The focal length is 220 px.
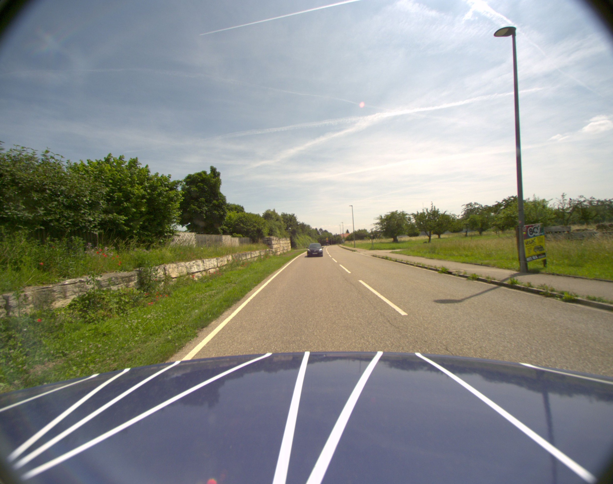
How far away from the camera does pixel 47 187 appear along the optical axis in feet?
18.3

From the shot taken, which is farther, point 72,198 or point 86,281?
point 72,198

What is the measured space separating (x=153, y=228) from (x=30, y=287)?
5576 millimetres

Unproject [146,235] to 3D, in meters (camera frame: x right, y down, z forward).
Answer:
(-6.73, -0.39, 8.97)

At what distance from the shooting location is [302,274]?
11036mm

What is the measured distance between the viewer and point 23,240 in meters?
4.53

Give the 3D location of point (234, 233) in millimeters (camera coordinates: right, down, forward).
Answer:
(-9000, -1360, 26623)

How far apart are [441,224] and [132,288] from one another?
37.1 m

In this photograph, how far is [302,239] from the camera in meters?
64.2

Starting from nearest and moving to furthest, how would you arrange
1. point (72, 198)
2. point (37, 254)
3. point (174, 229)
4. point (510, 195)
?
1. point (37, 254)
2. point (72, 198)
3. point (174, 229)
4. point (510, 195)

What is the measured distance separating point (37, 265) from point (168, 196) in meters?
4.94

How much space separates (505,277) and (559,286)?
60.4 inches

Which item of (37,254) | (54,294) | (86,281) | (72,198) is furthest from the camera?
(72,198)

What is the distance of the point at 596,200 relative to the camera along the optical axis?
117 ft

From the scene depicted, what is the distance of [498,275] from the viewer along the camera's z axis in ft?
24.9

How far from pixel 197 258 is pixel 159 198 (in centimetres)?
319

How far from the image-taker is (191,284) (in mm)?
8793

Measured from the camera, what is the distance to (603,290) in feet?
16.8

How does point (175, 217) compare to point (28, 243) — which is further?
point (175, 217)

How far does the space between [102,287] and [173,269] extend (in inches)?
112

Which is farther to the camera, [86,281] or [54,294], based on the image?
[86,281]

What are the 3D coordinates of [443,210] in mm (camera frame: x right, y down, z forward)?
(21968, -5541, 34794)

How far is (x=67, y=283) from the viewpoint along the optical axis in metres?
4.98
